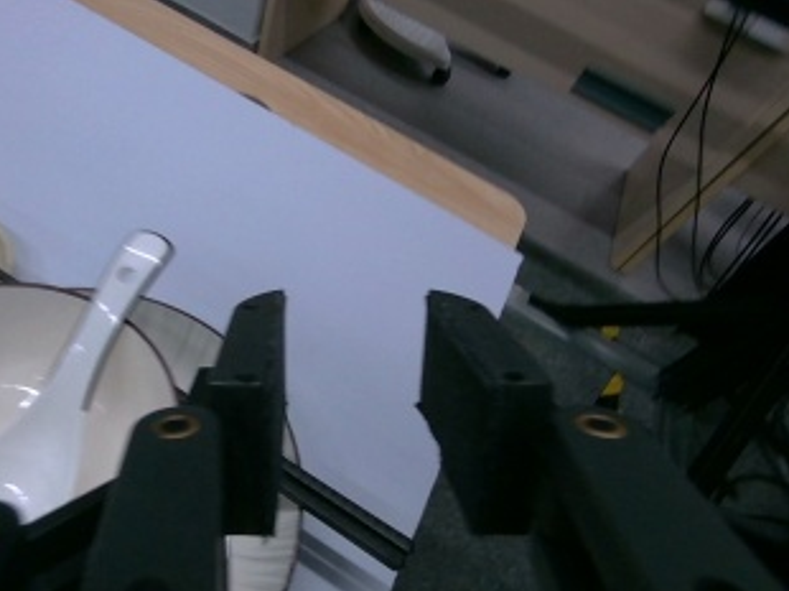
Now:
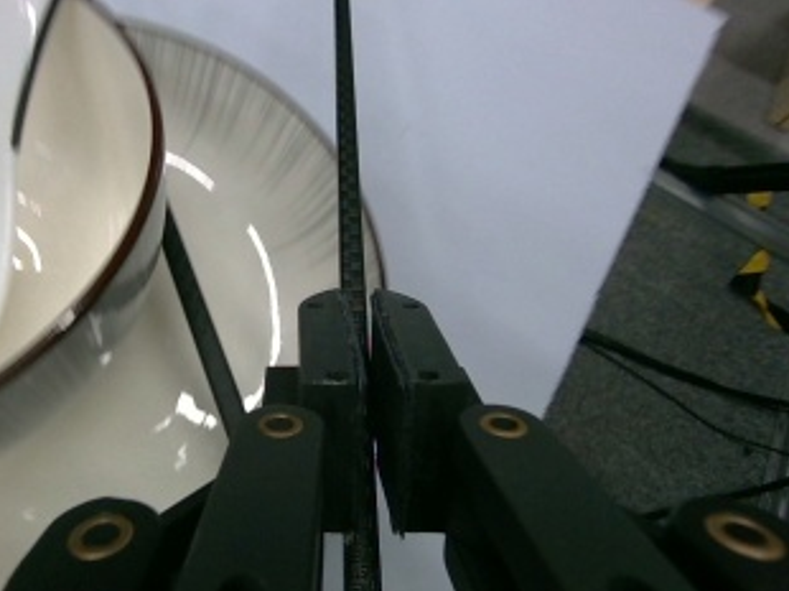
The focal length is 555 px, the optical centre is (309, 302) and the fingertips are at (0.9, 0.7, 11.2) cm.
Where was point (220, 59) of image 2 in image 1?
[193, 319]
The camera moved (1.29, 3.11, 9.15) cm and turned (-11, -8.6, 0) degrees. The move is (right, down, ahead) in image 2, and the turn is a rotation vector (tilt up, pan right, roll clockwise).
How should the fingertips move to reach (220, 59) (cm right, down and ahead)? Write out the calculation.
In image 1: (193, 319)
Lens distortion: small
Corrected for the turn = (193, 319) rotated by (11, 8.6, 0) degrees = (277, 212)
Disparity in y = 212 - 59 = 153 px
Pixels from centre = 212 - 302 = -90 px
Depth = (focal length * move down - pixels from centre * move ahead) / disparity = (555 * 3.11 - (-90) * 9.15) / 153 = (1726.05 - (-823.5)) / 153 = 2549.55 / 153 = 16.7 cm
Right of the camera = (x - centre x) * depth / focal length = (220 - 309) * 16.7 / 555 = -2.7 cm
Down from the camera = (y - centre y) * depth / focal length = (59 - 302) * 16.7 / 555 = -7.3 cm
From the fingertips = (right, down, depth) - fingertips = (-2.7, -7.3, 16.7) - (0.9, 0.7, 11.2) = (-3.6, -8.0, 5.5) cm
Between the fingers? no
